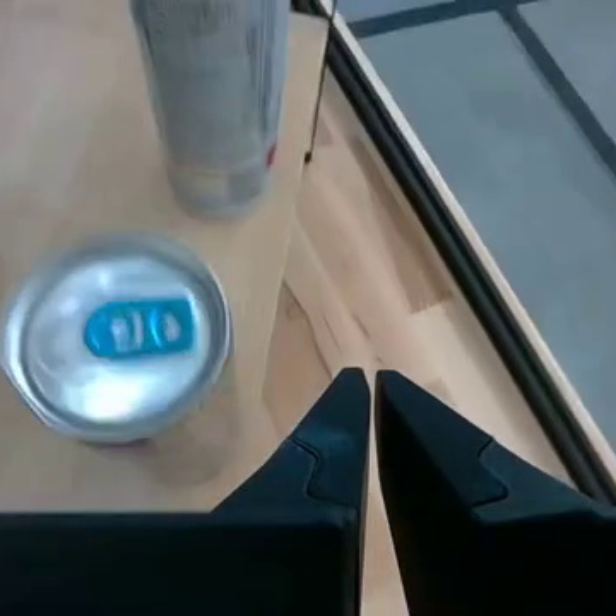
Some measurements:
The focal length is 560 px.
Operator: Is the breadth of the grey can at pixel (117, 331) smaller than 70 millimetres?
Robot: yes
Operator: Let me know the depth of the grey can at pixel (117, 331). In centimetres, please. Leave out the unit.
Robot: 12.9
